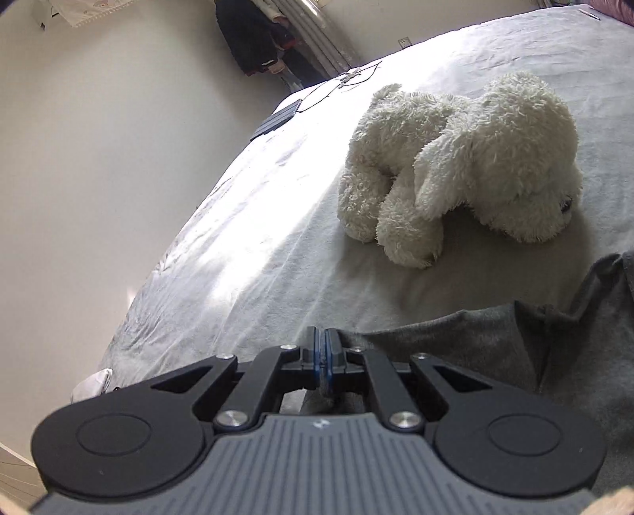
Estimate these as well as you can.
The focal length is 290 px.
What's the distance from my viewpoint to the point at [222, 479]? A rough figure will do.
About 4 cm.
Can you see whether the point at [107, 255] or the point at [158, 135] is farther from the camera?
The point at [158, 135].
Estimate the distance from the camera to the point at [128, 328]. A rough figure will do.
About 67 cm.
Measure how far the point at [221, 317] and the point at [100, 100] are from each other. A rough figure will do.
About 157 cm.
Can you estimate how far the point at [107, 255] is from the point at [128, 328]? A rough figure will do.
About 77 cm.
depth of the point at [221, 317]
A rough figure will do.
About 41 cm.
